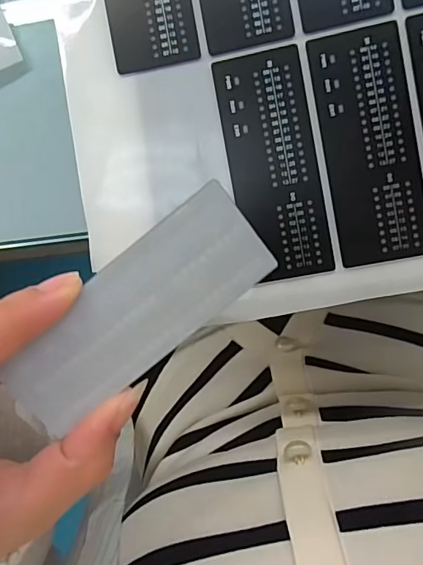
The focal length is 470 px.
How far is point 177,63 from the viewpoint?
0.196 metres

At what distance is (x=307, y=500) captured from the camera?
220 mm

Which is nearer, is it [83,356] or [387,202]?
[83,356]

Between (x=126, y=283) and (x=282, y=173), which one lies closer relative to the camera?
(x=126, y=283)

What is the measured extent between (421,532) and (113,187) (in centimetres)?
19.1

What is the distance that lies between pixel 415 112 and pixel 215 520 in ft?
0.682

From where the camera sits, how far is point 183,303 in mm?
153

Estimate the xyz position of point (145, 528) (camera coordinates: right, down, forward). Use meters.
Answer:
(-0.036, 0.131, 0.250)

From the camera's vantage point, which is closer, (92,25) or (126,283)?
(126,283)

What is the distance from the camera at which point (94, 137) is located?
197 millimetres

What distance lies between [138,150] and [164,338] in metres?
0.088

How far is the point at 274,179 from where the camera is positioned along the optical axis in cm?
19.8

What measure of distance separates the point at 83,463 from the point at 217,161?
0.127m

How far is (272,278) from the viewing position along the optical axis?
0.201 m

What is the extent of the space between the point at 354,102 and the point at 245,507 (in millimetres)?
193

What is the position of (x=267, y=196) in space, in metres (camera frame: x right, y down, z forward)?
(0.023, -0.036, 0.198)

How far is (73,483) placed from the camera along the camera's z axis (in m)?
0.148

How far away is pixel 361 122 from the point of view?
19.5 centimetres

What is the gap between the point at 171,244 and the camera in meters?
0.148

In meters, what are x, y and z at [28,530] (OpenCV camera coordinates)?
(-0.061, 0.082, 0.152)

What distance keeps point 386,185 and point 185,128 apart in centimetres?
8.6
